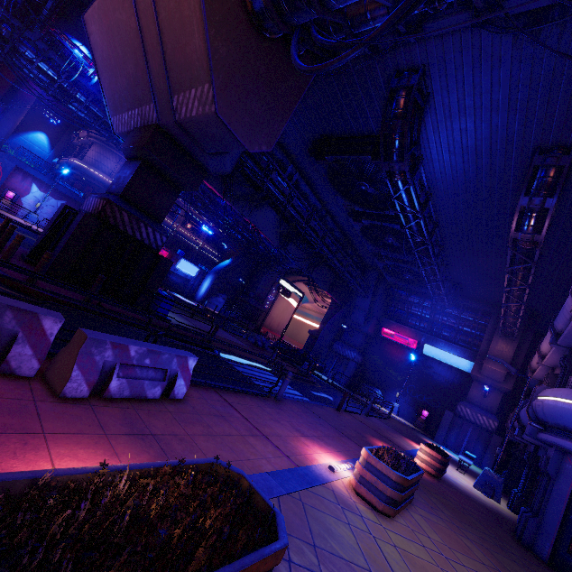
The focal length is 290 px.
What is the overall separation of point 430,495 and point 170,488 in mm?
9497

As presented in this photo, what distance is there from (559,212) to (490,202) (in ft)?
8.87

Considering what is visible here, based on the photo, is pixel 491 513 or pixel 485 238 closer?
pixel 491 513

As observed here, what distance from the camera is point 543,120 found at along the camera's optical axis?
9.90 meters

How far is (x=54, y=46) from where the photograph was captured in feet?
69.5

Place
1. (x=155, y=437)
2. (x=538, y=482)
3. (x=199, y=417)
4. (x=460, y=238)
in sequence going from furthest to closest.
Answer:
(x=460, y=238) → (x=538, y=482) → (x=199, y=417) → (x=155, y=437)

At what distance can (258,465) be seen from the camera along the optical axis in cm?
506

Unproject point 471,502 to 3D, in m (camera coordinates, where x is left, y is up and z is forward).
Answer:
(-6.62, -7.71, 10.30)

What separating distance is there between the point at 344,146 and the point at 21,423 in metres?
15.8

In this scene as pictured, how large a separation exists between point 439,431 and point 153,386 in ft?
85.7

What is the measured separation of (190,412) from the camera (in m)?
5.70

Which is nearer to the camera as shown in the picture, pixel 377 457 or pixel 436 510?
pixel 377 457

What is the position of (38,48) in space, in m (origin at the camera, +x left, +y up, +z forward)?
(18.04, 17.32, 21.03)

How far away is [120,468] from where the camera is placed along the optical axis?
2.10 meters

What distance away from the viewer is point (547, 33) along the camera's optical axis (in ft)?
25.9

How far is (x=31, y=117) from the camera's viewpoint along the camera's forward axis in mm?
39564

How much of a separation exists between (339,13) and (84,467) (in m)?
12.1

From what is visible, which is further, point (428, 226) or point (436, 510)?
point (428, 226)

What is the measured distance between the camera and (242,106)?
9781 mm

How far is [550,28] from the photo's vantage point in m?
7.75

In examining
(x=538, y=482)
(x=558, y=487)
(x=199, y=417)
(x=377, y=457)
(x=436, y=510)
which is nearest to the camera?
(x=199, y=417)

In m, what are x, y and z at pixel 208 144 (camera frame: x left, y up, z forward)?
(3.10, 5.67, 11.60)

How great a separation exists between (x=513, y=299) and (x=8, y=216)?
37.8 m
